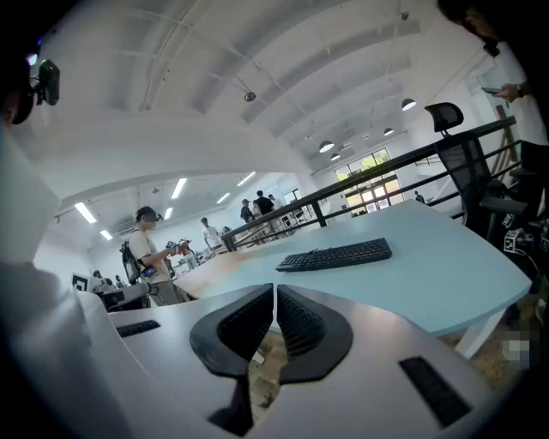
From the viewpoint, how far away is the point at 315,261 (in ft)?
1.586

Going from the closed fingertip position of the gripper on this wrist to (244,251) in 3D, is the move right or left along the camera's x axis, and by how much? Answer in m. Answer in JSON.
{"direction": "left", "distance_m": 0.313}

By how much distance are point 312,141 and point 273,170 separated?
280.0cm

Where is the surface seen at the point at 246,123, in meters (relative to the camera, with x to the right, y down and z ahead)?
(-0.806, -2.798, 3.158)

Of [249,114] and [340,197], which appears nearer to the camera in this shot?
[249,114]

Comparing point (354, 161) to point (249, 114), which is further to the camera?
point (354, 161)

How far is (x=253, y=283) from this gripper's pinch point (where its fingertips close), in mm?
542

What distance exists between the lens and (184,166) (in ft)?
5.593

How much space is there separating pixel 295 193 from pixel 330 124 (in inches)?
127.49

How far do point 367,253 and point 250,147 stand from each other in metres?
3.651

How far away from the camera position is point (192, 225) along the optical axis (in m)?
5.512

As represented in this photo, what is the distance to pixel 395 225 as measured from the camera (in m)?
0.446

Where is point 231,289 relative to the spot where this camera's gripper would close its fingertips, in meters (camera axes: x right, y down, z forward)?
(-0.219, 0.299, 0.502)

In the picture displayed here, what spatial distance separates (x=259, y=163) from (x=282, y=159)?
164.8cm

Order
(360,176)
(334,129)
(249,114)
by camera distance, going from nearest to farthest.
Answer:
(360,176)
(249,114)
(334,129)

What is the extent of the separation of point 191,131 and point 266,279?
2760mm

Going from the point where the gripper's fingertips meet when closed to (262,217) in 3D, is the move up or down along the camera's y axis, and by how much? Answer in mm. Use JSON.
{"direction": "up", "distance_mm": 98}

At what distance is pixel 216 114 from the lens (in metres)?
2.293

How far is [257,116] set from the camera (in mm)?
2979

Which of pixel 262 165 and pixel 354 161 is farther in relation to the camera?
pixel 354 161

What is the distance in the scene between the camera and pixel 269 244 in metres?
1.196

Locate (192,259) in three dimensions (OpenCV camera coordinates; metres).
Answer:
(-3.095, 1.429, 4.311)

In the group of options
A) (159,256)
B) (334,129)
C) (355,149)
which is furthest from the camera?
(355,149)

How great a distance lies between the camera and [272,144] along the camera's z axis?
13.851ft

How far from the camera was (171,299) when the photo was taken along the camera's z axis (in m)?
1.009

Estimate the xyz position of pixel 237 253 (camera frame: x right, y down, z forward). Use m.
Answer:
(-0.429, 0.364, 1.424)

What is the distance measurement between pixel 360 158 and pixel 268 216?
726.4 cm
